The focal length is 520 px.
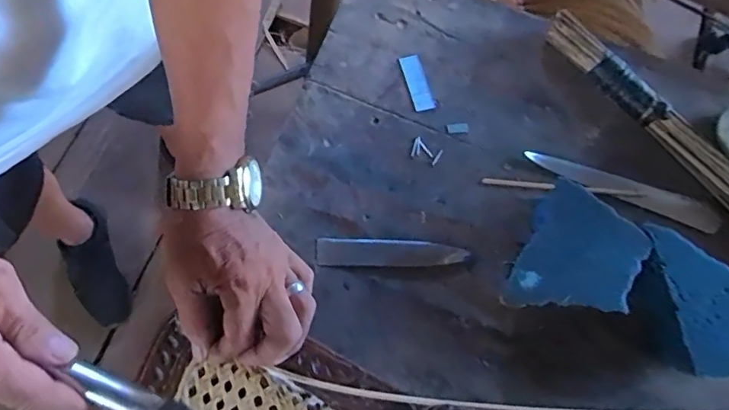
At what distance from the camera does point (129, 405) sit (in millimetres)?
300

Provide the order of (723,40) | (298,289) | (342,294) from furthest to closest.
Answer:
(723,40), (342,294), (298,289)

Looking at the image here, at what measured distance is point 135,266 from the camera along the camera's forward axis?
106.1 centimetres

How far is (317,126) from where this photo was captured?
19.66 inches

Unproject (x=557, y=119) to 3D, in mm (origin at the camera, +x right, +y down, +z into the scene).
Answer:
(187, -87, 545)

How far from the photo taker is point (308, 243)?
0.473 m

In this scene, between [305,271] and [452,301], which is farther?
[452,301]

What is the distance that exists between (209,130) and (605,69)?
15.72 inches

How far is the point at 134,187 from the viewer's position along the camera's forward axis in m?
1.107

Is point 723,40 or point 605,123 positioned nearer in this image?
point 605,123

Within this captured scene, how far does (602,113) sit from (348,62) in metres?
0.253

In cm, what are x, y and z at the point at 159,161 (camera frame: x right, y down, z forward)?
(-47.3, -9.9, 113.6)

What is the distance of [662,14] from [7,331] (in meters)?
1.717

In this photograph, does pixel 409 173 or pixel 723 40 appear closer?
pixel 409 173

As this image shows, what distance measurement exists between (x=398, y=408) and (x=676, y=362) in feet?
0.734

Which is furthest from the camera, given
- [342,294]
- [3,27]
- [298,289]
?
[342,294]

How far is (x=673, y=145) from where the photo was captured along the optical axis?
0.535 metres

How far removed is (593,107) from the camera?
548 mm

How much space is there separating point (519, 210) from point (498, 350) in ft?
0.414

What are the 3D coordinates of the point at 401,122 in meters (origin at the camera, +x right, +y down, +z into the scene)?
(0.033, -0.082, 0.517)

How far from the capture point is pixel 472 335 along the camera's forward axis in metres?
0.478

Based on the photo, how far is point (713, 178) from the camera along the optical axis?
529 millimetres

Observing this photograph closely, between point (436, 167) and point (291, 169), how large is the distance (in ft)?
0.457
